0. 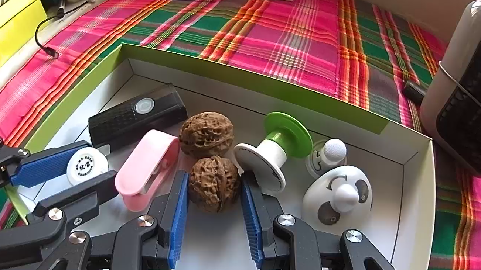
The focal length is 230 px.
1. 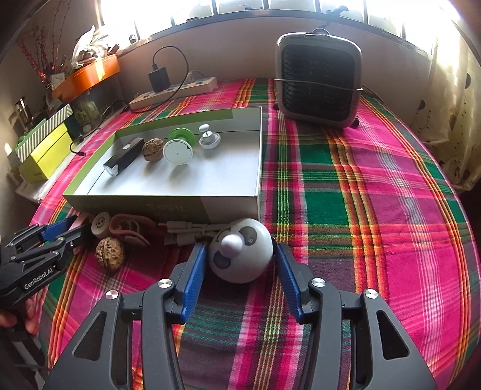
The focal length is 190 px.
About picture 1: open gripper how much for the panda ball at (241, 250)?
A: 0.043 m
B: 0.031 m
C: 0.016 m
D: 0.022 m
A
